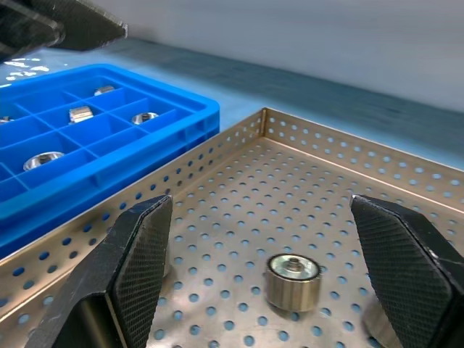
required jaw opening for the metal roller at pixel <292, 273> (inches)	1.3
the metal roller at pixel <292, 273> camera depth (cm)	17.6
